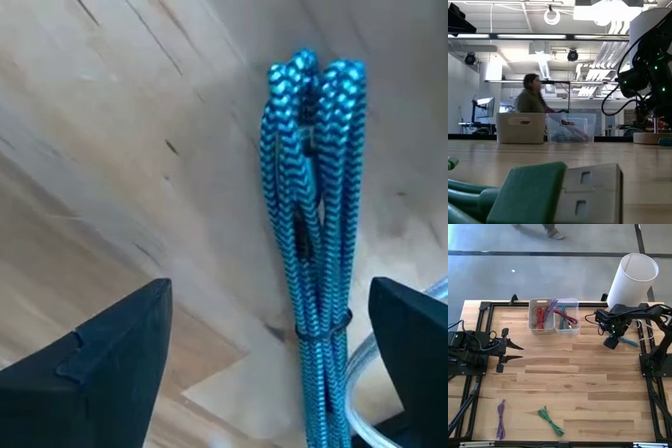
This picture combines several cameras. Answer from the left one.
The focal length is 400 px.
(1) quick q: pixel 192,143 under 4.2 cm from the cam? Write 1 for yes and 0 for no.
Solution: 0
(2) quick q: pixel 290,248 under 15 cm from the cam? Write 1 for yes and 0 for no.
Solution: 1
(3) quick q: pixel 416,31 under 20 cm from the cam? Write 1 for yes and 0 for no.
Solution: 1
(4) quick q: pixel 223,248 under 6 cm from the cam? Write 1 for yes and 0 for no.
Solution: 0
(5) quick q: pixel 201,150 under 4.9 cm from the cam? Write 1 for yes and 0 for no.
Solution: 0
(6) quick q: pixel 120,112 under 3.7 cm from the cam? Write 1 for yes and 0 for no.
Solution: 0
